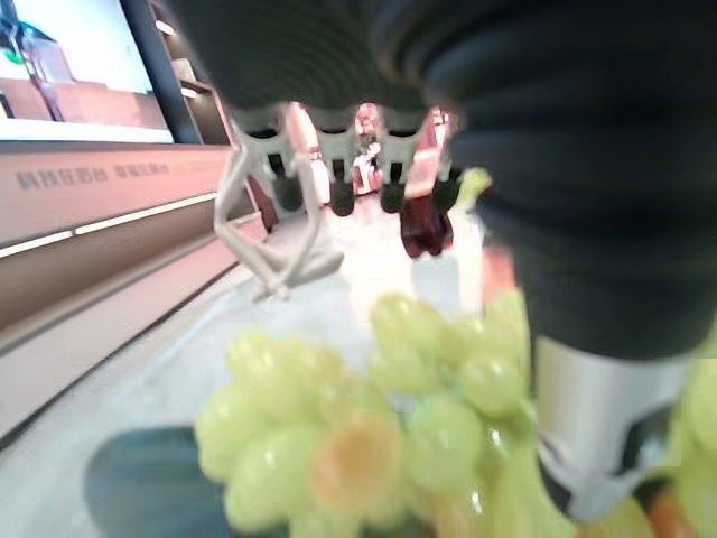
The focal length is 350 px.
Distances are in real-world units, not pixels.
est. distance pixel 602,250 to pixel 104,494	24.2 centimeters
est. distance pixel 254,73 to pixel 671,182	8.0 centimeters
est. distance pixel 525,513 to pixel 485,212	7.6 centimeters
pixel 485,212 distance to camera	6.1 centimeters
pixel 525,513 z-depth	8.8 centimeters
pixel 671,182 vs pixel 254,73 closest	Pixel 671,182
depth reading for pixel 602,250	4.9 centimeters
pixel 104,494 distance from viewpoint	18.3 centimeters
